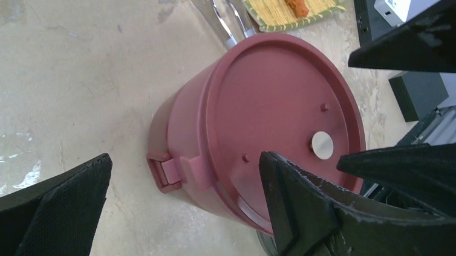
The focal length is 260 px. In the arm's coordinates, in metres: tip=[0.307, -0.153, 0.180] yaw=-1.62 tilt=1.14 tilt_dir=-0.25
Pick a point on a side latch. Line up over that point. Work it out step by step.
Side latch: pixel (185, 171)
Spot straight below the gripper: (179, 158)
Offset right in the picture ≈ 0.004 m
Offset up in the picture ≈ -0.008 m
Picture right, in the arm's axes = (cos(yaw), sin(yaw)) = (cos(-1.62), sin(-1.62)) = (-0.049, -0.999)
Picture up, in the arm's axes = (-sin(yaw), cos(yaw)) = (0.999, -0.049)
Move = offset right · picture right + offset up · picture up = 0.004 · (-0.049, -0.999) + (-0.008) · (0.999, -0.049) = (-0.008, -0.004) m
Goal = tip + move = (0.307, -0.153) + (-0.008, -0.004) = (0.299, -0.157) m
Length of the move = √((-0.008)² + (-0.004)²) = 0.009 m
Lined up before moving (within 0.02 m)? 0.009 < 0.02, so yes
